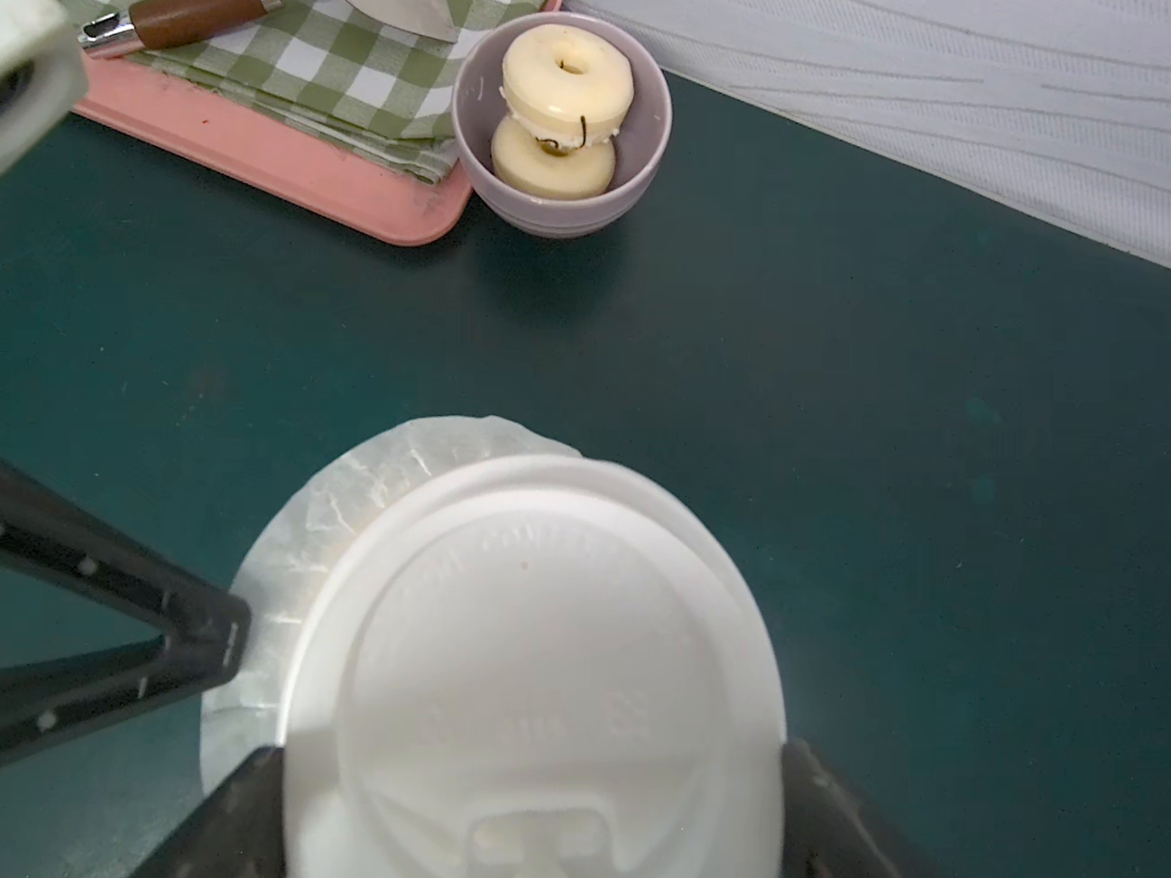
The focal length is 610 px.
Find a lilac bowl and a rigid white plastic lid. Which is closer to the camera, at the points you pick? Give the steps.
Lilac bowl: at (575, 214), depth ≈ 32.2 cm
Rigid white plastic lid: at (527, 659), depth ≈ 10.2 cm
Comparison: 10.2 < 32.2
Closer: rigid white plastic lid
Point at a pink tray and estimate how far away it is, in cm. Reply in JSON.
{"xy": [293, 181], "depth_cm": 37.9}
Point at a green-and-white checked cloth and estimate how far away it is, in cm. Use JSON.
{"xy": [313, 58], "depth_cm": 40.3}
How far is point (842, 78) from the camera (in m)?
0.385
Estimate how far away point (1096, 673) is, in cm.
32.2
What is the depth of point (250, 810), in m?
0.083
